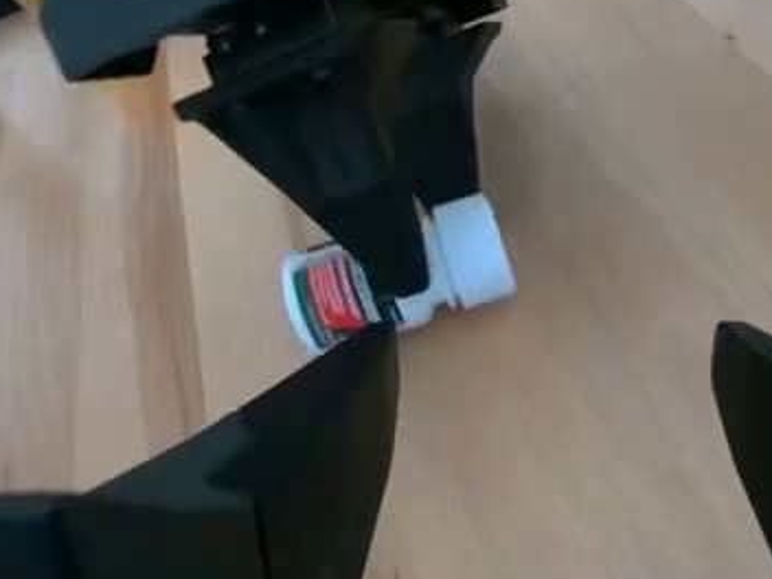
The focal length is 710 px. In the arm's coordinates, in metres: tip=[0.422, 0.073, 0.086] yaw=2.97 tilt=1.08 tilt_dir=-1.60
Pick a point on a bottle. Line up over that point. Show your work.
Bottle: pixel (334, 301)
Going straight down, the gripper lands at: (625, 533)
Gap right in the image ≈ -0.076 m
Gap up in the image ≈ 0.066 m
Image right, in the arm's axes = (cos(yaw), sin(yaw)) = (cos(2.97), sin(2.97)) = (-0.985, 0.171)
Image up, in the arm's axes = (-sin(yaw), cos(yaw)) = (-0.171, -0.985)
Move = gap right × image right + gap up × image up = -0.076 × (-0.985, 0.171) + 0.066 × (-0.171, -0.985) = (0.064, -0.078) m
Goal = tip + move = (0.422, 0.073) + (0.064, -0.078) = (0.486, -0.005) m
Distance to move = √(0.064² + (-0.078)²) = 0.101 m
Already lined up (within 0.02 m)? 0.101 ≥ 0.02, so no
